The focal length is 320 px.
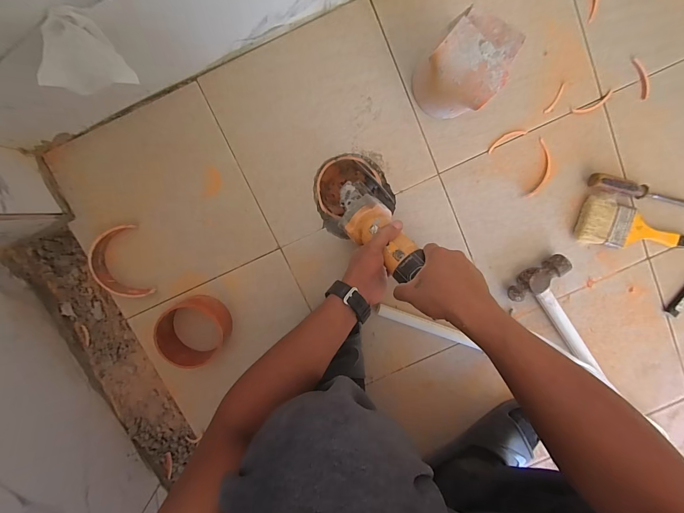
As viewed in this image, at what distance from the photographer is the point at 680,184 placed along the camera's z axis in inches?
22.67

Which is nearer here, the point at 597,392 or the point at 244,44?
the point at 597,392

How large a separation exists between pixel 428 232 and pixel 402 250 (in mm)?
128

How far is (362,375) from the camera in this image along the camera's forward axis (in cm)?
53.5

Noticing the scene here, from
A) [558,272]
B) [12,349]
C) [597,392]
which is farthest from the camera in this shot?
[558,272]

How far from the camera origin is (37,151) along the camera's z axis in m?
0.48

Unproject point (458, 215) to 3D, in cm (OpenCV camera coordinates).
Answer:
(20.3, -7.1, 56.2)

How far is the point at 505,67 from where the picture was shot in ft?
1.34

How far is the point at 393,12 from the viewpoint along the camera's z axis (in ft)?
1.64

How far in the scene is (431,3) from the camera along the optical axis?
0.50 m

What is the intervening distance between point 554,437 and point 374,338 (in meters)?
0.31

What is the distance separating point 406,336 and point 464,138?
1.169 ft

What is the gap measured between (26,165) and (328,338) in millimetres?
498

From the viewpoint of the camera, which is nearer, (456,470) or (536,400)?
(536,400)

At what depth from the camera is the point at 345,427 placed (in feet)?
0.64

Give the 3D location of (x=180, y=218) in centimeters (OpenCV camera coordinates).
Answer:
(-26.7, -6.2, 53.1)

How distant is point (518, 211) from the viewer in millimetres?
567

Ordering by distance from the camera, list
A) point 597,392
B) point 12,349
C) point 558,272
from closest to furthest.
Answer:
point 597,392, point 12,349, point 558,272

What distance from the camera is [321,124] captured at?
0.53 m

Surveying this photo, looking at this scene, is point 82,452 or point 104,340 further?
point 104,340

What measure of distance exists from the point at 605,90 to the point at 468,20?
321mm

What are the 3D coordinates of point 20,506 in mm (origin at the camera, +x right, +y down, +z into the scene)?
(-372, 290, 363)

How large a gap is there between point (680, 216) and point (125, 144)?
96.4cm
